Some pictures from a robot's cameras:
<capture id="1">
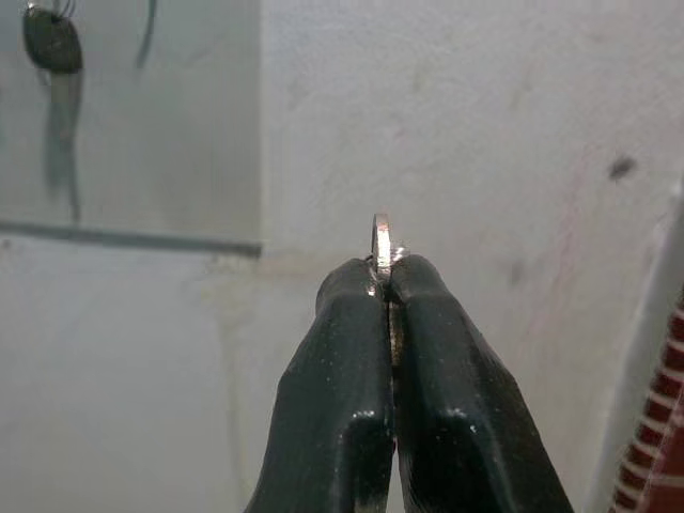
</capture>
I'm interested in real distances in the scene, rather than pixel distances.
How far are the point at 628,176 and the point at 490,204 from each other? They're about 8.9 centimeters apart.
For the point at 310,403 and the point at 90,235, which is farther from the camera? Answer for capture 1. I'd go with the point at 90,235.
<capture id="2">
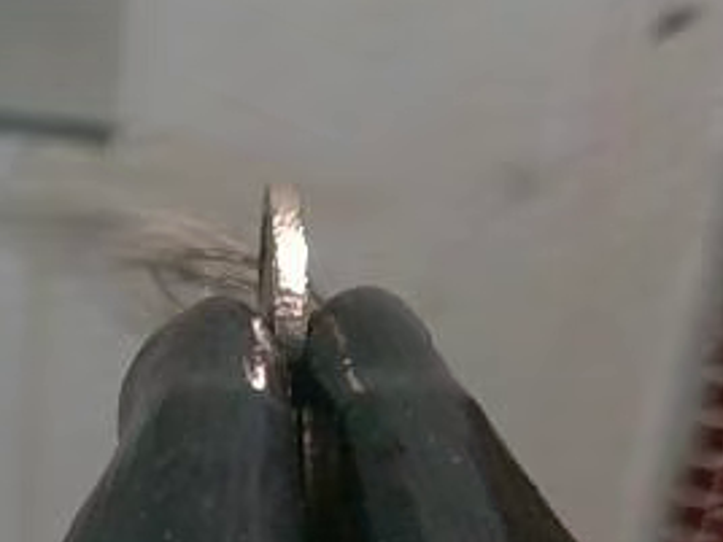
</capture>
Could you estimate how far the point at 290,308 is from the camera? Its depth is about 9.6 centimeters.
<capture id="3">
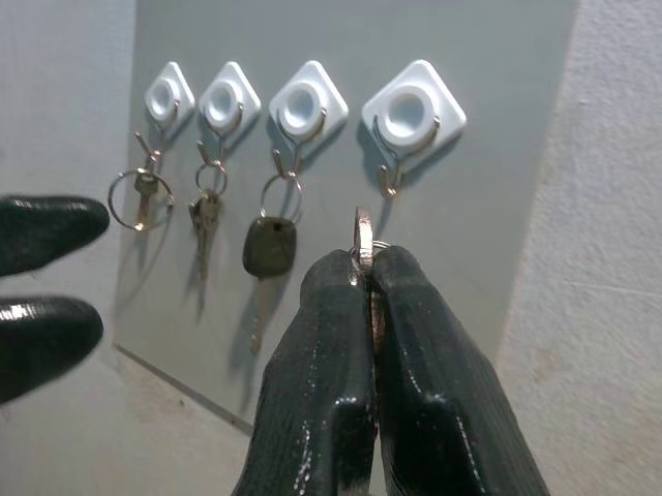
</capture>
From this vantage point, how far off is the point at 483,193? Somewhere near 18.5 centimeters.
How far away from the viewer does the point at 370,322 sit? Roughly 7.5 centimeters.
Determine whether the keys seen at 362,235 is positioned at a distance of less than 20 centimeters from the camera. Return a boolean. true
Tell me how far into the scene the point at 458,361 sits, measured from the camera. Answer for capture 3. The depth is 6.1 centimeters.
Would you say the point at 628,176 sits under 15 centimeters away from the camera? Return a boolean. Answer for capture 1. false
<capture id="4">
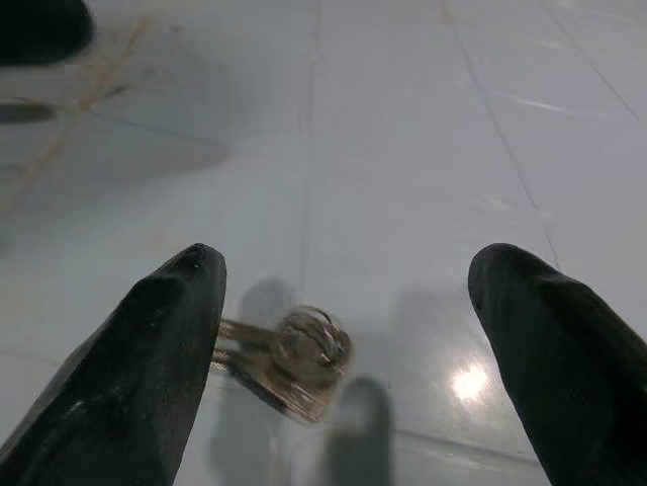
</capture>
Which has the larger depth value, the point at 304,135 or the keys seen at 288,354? the point at 304,135
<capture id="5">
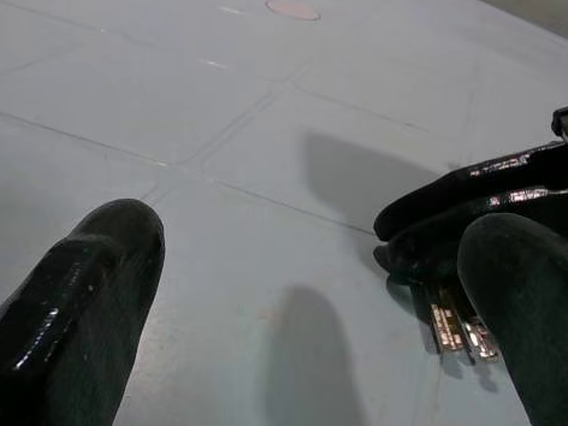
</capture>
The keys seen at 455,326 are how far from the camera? It's 15.1 centimeters away.
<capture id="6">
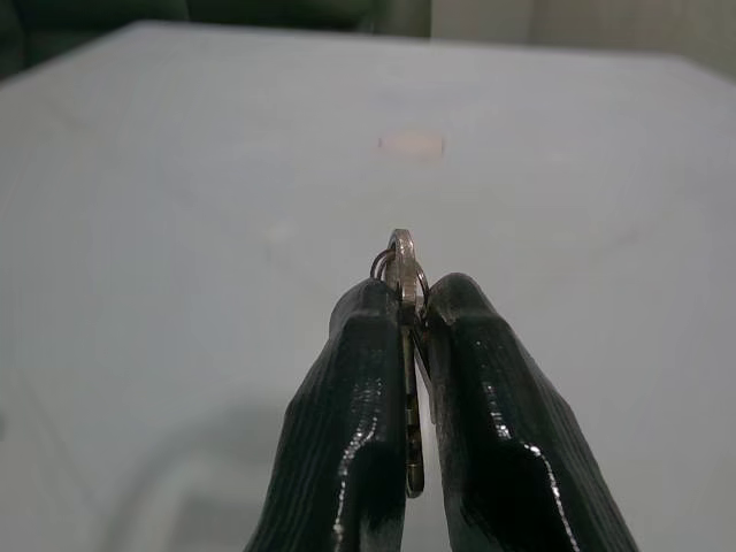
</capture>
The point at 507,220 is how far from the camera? The depth is 25.6 centimeters.
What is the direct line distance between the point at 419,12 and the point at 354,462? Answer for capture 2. Approximately 42.6 centimeters.
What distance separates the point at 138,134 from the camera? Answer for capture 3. 31.6 centimeters or so.
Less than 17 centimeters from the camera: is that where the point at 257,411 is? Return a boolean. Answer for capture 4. true
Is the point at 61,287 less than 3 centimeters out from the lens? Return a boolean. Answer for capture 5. false
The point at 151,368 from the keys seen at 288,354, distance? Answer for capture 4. About 5.8 centimeters.
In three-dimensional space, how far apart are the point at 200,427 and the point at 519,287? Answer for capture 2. Somewhere around 45.6 centimeters.
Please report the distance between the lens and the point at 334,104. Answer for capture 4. Depth: 21.2 centimeters.
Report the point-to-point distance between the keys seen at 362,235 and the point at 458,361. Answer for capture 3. Close to 5.3 centimeters.
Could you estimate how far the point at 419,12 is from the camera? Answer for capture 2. 47.9 centimeters from the camera.
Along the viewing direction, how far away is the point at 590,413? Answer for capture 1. The point at 590,413 sits about 34.1 centimeters away.
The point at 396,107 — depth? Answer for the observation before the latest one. Roughly 27.6 centimeters from the viewpoint.
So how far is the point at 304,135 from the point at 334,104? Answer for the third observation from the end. Close to 3.2 centimeters.
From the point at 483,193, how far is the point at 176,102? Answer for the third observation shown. Somewhere around 20.2 centimeters.
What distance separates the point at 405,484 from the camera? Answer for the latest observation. Roughly 6.3 centimeters.
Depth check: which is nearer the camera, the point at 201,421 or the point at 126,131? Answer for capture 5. The point at 201,421 is nearer.
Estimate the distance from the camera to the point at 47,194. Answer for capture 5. 15.6 centimeters or so.
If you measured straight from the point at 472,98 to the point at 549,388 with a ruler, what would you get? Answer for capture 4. 20.3 centimeters or so.
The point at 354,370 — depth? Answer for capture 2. 8.0 centimeters or so.
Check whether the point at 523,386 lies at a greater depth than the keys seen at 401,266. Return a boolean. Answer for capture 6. false
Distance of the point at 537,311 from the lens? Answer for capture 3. Depth: 18.0 centimeters.
